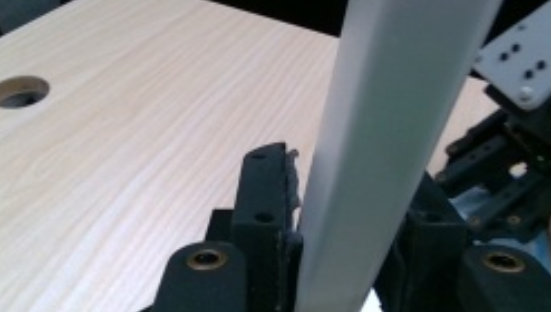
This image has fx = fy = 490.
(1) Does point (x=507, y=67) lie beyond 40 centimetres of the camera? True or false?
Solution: False.
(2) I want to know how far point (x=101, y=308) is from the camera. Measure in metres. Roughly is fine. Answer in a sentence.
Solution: From where the picture was taken, point (x=101, y=308) is about 0.28 metres away.
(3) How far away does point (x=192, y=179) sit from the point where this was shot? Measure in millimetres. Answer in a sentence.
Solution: Seen from the camera, point (x=192, y=179) lies at a depth of 361 millimetres.
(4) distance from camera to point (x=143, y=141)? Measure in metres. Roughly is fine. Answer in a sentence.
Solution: The camera is separated from point (x=143, y=141) by 0.39 metres.
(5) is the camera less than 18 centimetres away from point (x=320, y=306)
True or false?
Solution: True.
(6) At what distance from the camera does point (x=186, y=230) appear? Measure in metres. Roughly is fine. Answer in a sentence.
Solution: From where the picture was taken, point (x=186, y=230) is about 0.32 metres away.
